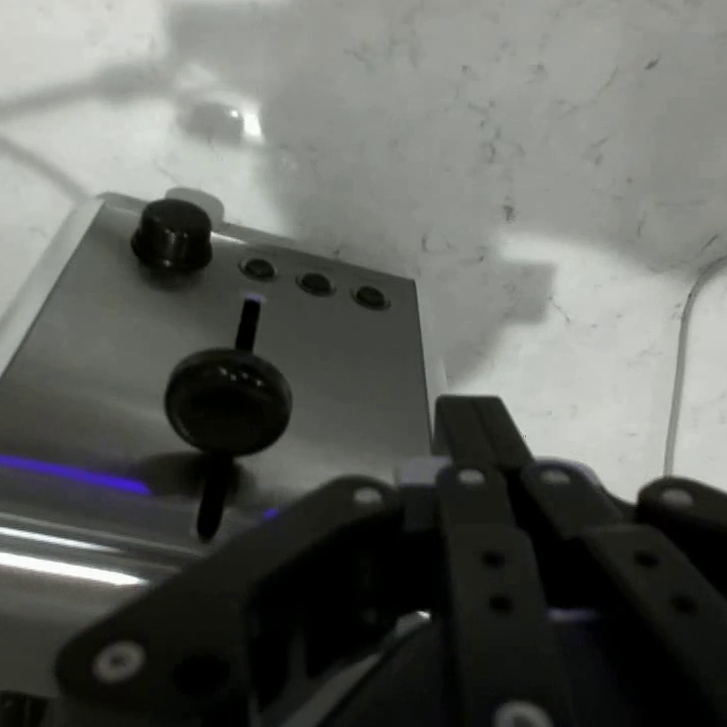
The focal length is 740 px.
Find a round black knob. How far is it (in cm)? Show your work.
Pixel: (172, 235)
Edges: (133, 235), (209, 235)
Span in the image = 209 - 133 = 76 px
Real span: about 2.7 cm
Depth = focal length * real span / span in the image = 740 * 2.7 / 76 = 26.3 cm
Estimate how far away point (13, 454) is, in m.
0.190
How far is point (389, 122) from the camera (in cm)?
29.5
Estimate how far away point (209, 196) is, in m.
0.317
